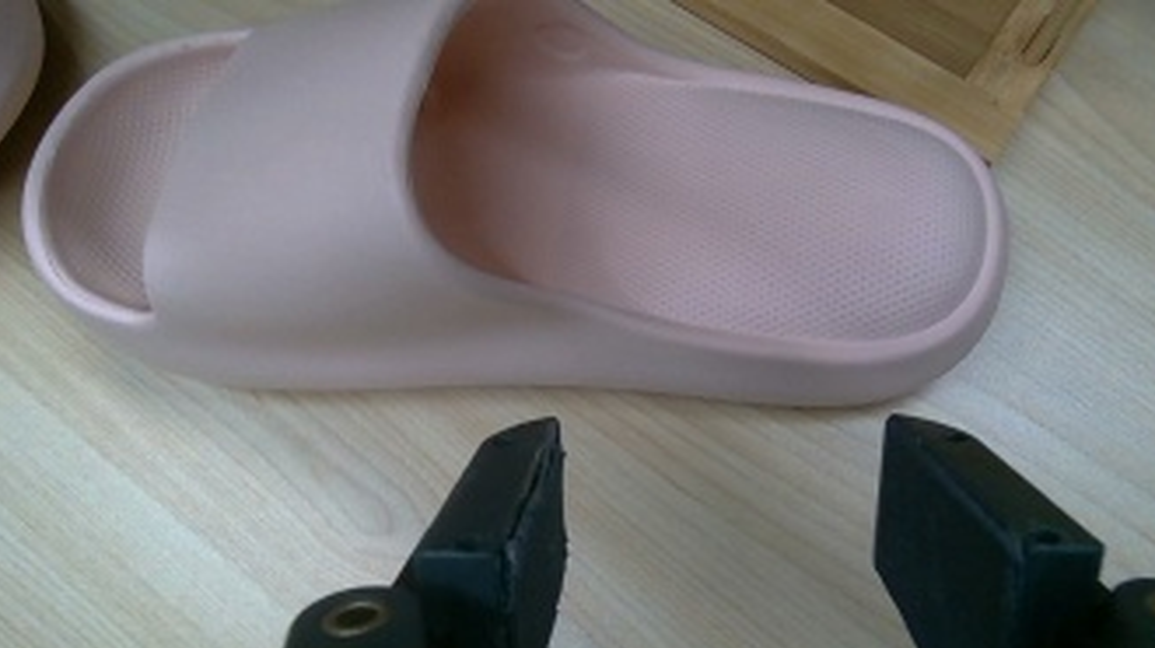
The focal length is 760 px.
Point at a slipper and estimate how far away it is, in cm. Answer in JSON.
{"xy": [386, 194], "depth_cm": 14.9}
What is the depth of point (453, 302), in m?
0.168
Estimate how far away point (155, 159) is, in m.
0.209
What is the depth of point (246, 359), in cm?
19.6
